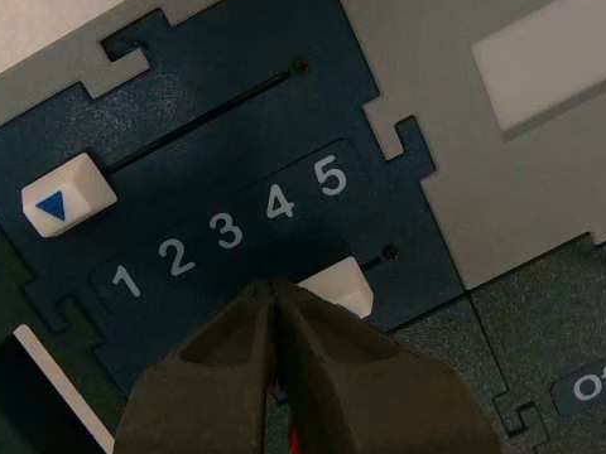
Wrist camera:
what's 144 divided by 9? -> 144 divided by 9 is 16.
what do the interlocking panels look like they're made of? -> They look like hard plastic.
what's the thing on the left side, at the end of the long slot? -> It's a white slider knob with a blue triangle on it.
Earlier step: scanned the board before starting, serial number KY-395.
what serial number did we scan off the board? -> The board's serial number was KY-395.
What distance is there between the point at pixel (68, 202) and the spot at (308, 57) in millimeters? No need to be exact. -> about 64 mm
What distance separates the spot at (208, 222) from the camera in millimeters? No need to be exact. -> about 138 mm
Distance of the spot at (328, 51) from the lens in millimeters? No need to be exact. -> about 129 mm
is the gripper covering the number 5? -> No, it's clear.
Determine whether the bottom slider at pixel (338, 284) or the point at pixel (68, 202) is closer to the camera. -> the point at pixel (68, 202)
